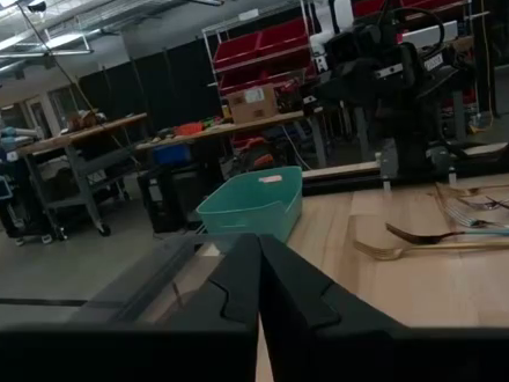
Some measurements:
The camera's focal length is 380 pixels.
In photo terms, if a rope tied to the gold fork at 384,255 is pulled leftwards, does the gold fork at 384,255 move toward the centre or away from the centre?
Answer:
toward the centre
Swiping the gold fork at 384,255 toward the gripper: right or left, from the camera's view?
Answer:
left
